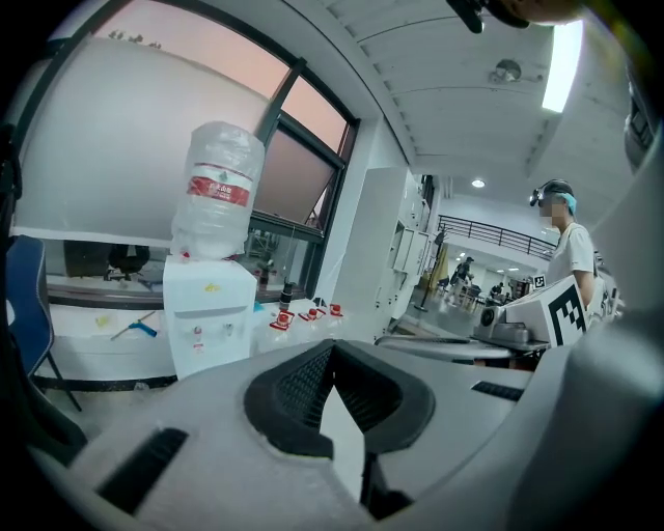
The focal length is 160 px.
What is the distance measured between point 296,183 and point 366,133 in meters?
1.058

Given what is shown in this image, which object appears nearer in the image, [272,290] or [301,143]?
[301,143]

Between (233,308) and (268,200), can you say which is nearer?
(233,308)

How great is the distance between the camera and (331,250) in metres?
1.602

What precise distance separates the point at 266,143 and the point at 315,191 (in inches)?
26.22

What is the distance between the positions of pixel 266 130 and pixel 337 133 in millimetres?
929

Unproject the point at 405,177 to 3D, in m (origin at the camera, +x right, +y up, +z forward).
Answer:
(0.634, 0.734, 1.188)

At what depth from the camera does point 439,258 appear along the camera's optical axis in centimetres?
262.4

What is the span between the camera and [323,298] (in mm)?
1602

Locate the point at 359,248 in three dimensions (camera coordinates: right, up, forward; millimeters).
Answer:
(251, 129, 1400)

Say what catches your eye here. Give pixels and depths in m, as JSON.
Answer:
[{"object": "dispenser", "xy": [206, 326], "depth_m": 0.437}]

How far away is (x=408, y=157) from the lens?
210.2 cm

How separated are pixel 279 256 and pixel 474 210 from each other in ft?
26.796

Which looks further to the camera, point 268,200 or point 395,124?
point 395,124

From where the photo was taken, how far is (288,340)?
0.895m

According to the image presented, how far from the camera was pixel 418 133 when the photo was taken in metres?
1.738

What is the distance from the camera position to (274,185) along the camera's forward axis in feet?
3.836

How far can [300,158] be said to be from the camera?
49.17 inches
